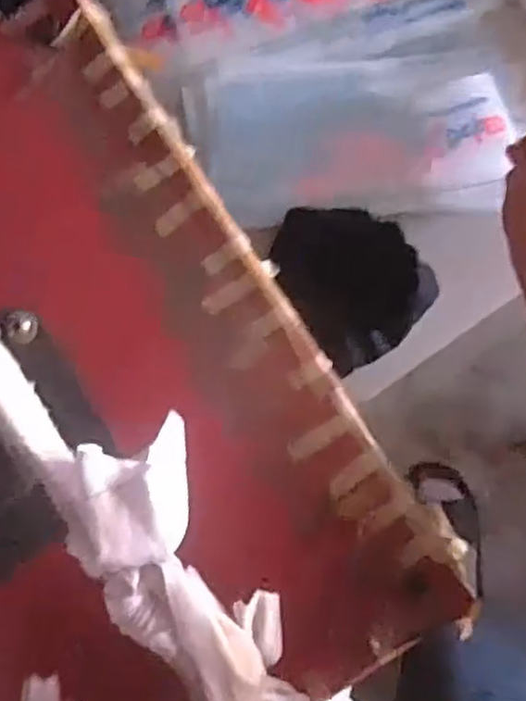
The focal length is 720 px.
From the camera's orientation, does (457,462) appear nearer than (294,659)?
No

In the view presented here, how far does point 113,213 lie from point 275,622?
26.0 centimetres

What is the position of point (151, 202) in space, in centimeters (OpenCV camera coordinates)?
(-7.0, -9.3, 44.7)

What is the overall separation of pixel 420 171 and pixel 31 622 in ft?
1.44

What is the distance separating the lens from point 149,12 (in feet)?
1.96

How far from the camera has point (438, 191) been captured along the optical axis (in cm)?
58.7

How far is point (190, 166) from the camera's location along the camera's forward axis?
17.56 inches

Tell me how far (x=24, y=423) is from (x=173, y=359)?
122mm

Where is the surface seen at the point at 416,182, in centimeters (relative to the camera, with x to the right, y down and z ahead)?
(12.9, -14.1, 59.4)

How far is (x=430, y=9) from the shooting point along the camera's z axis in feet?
1.87

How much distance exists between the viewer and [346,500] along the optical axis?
43.9 cm

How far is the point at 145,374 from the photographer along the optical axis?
45.0 cm

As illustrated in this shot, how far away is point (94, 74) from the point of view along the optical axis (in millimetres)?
444

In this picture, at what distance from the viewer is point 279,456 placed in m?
0.44

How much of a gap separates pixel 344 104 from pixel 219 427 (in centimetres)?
31.5

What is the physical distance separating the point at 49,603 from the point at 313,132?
1.359 ft

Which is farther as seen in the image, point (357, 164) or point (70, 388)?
point (357, 164)

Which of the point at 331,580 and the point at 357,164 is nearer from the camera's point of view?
the point at 331,580

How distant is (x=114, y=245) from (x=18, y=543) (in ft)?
0.62

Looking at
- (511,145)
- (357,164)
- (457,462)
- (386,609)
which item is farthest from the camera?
(457,462)

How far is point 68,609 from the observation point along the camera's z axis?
0.44 metres

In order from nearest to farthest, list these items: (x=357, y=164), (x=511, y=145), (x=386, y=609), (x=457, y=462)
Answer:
1. (x=386, y=609)
2. (x=511, y=145)
3. (x=357, y=164)
4. (x=457, y=462)

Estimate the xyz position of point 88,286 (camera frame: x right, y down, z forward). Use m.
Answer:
(-0.111, -0.041, 0.458)
